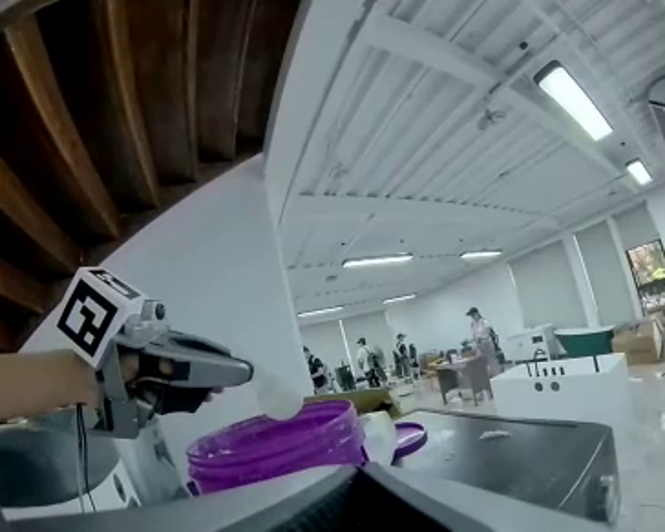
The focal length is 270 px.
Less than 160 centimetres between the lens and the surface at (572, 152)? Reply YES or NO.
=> NO.
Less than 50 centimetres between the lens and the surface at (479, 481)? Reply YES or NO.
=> YES.
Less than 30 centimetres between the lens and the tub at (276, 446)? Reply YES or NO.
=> YES.
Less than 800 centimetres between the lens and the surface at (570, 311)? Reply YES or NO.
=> YES.
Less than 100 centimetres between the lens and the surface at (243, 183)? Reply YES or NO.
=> NO.
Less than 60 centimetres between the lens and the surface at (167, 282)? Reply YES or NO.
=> NO.
